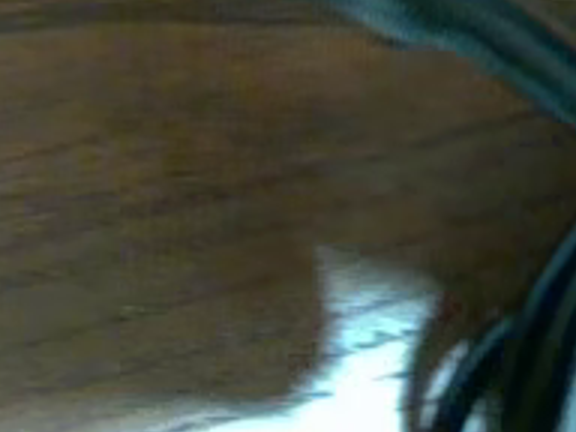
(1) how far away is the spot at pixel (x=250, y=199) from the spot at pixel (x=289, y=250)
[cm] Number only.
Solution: 0.7
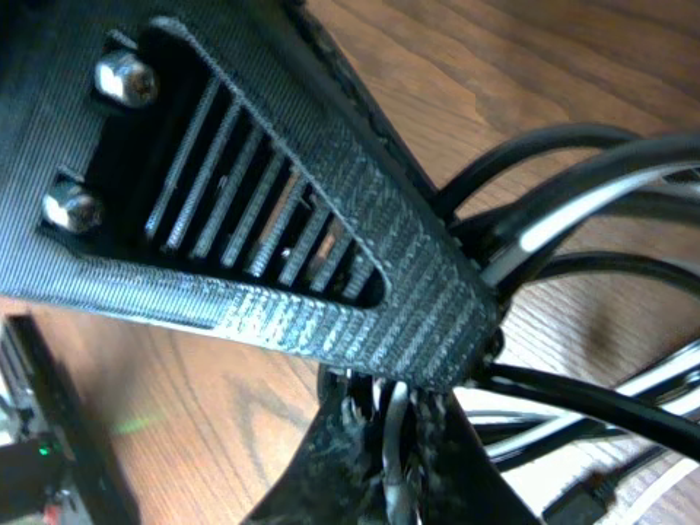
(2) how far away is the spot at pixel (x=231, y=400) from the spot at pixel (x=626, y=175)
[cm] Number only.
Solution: 30.1
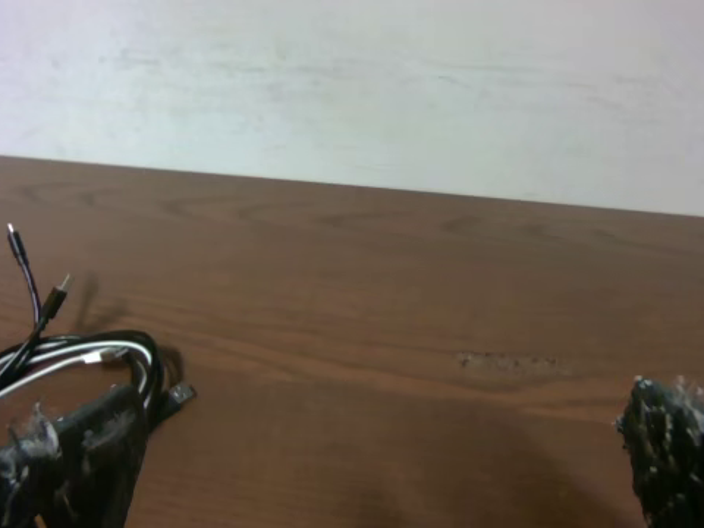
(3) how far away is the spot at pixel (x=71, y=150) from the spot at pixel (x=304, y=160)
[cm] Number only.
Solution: 34.2
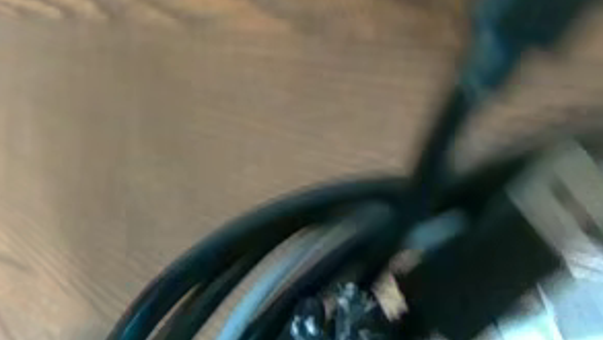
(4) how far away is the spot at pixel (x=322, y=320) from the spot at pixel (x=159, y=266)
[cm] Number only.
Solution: 28.9
